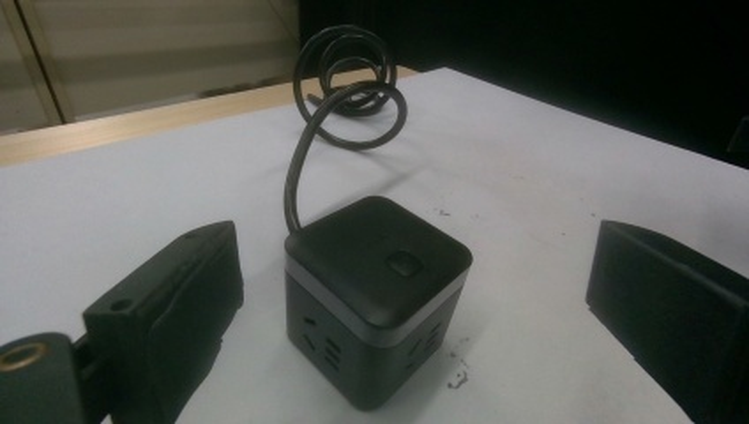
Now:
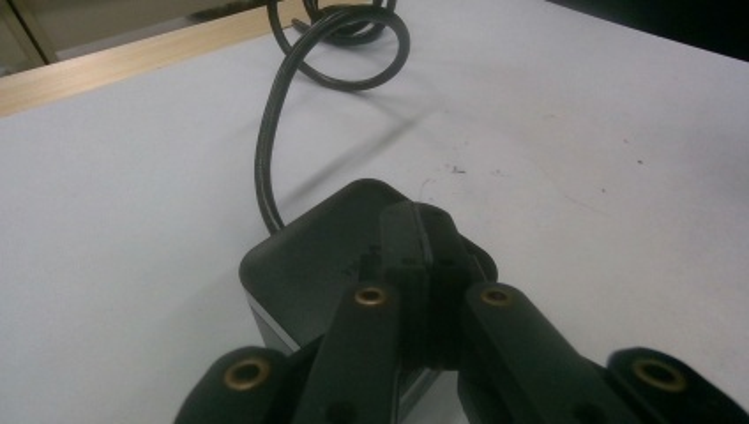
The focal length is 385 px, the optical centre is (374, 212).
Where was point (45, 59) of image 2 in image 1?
[63, 120]
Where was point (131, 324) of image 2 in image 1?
hidden
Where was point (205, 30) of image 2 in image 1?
[233, 99]
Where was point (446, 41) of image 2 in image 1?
[434, 118]
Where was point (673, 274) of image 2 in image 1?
hidden
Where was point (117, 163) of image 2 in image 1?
[162, 190]
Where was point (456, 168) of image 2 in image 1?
[442, 211]
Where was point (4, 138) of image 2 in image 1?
[70, 167]
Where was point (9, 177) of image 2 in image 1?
[74, 196]
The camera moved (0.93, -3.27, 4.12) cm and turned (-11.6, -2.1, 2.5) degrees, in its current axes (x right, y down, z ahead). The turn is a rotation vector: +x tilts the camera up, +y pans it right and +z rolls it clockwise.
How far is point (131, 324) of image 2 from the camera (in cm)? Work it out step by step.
Same point in image 1: hidden, so can't triangulate
Depth by eye ≈ 15.4 cm
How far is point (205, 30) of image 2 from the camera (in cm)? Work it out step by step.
Same point in image 1: (233, 99)
Lens distortion: small
Without the rotation = (233, 99) rotated by (11.6, 2.1, -2.5) degrees = (231, 17)
Disparity in x = 231 - 205 = 26 px
Pixels from centre = 231 - 374 = -143 px
Depth = (focal length · move right - pixels from centre · move ahead) / disparity = (385 · 0.93 - (-143) · 4.12) / 26 = (358.05 - (-589.16)) / 26 = 947.21 / 26 = 36.4 cm
